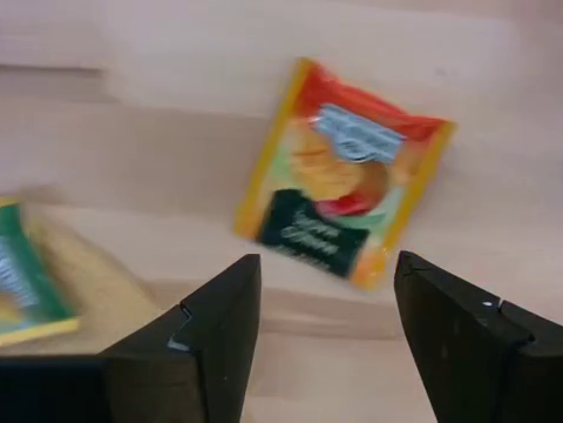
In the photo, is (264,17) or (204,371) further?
(264,17)

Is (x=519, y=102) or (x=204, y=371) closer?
(x=204, y=371)

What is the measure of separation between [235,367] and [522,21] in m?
0.153

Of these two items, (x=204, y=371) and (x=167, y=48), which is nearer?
(x=204, y=371)

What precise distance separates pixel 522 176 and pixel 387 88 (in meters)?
0.066

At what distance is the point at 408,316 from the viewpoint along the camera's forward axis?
9.5cm

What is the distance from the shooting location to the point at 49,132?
0.521ft

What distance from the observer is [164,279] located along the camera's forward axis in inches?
6.79

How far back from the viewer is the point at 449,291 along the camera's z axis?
0.078 m

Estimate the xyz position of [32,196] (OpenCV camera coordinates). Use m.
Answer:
(-0.106, -0.006, 0.166)

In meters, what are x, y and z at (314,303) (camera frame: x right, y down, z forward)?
(0.015, 0.041, 0.171)

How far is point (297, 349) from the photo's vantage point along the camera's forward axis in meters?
0.178

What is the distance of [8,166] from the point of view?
0.163 metres

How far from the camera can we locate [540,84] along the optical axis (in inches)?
5.52

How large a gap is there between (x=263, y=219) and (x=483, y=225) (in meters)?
0.093

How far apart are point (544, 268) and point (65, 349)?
0.725 feet

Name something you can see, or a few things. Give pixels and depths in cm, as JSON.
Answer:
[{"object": "orange-red sachet", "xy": [339, 174], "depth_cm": 15.1}]

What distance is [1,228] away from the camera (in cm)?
15.8
